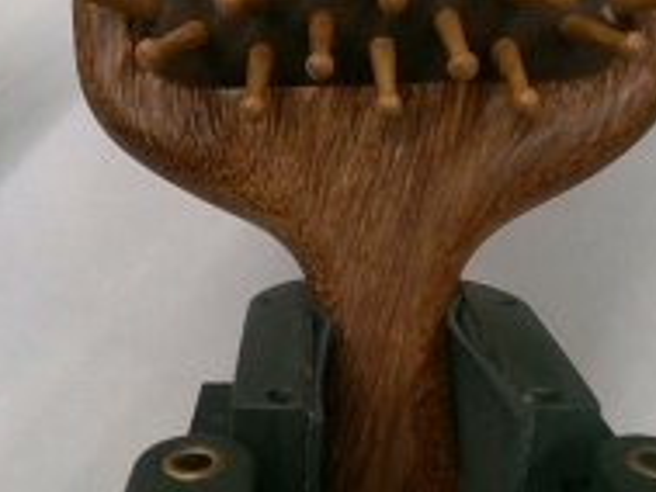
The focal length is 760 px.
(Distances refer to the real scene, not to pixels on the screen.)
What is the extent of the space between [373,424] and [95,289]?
0.122 meters

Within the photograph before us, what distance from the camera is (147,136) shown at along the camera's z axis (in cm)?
8.9

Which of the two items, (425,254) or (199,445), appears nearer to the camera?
(199,445)

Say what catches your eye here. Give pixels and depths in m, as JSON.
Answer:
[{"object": "hairbrush", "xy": [387, 213], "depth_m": 0.087}]

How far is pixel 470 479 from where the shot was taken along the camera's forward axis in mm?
81

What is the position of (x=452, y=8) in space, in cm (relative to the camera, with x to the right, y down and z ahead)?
(1.4, -2.7, 9.0)

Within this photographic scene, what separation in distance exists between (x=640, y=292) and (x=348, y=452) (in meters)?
0.105

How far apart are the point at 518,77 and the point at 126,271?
0.420 feet

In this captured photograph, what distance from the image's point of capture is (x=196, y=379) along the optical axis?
0.170 metres

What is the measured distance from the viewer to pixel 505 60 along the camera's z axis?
3.46 inches

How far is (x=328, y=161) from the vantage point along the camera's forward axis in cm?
8.7

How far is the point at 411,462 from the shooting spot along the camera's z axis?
3.25 inches

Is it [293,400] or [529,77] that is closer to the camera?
[293,400]

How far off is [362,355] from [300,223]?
1.7cm

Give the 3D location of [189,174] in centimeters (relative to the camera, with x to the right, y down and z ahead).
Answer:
(-1.6, -0.8, 8.9)

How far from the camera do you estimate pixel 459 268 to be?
3.57 inches

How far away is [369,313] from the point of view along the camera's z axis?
0.087 meters

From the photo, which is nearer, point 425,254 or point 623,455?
point 623,455
